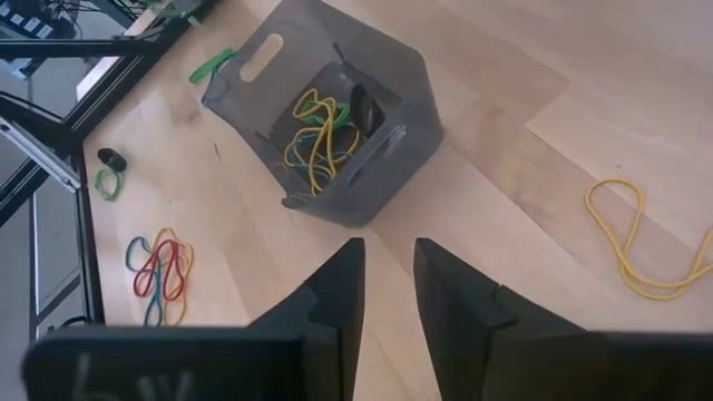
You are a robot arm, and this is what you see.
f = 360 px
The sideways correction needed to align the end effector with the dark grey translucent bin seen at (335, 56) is 0.032 m to the left.
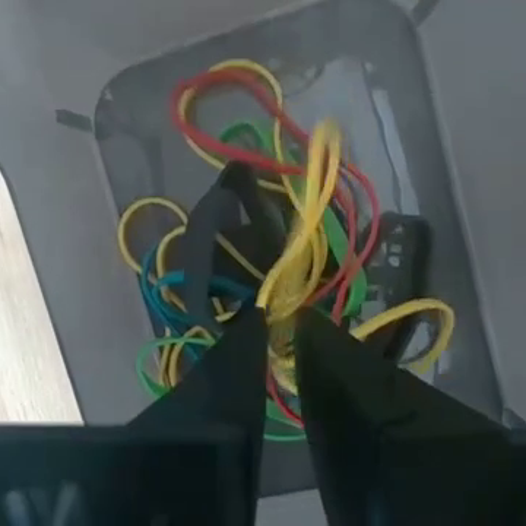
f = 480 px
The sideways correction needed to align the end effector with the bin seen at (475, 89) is 0.073 m to the right.
